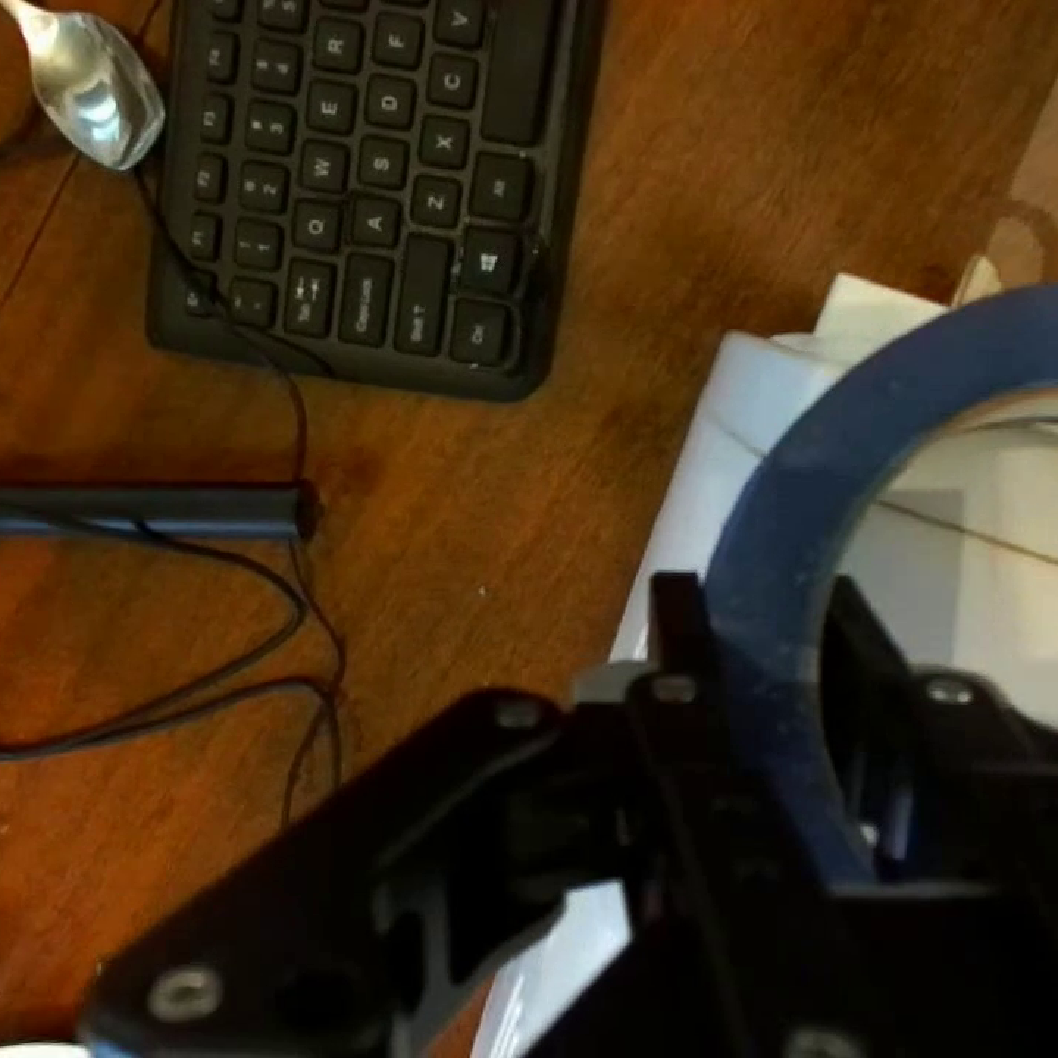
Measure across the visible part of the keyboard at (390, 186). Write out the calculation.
Actual span ≈ 13.5 cm
Opposite edges: (163, 167), (573, 202)
Span in pixels = sqrt((573 - 163)^2 + (202 - 167)^2) = 411 px
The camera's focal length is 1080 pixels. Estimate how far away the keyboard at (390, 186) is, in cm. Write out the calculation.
Depth = focal length * actual span / span in pixels = 1080 * 13.5 / 411 = 35.5 cm
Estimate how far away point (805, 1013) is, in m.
0.072
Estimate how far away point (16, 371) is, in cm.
39.4
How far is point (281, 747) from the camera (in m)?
0.419
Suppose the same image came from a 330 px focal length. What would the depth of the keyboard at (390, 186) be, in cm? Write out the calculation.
Depth = focal length * actual span / span in pixels = 330 * 13.5 / 411 = 10.8 cm
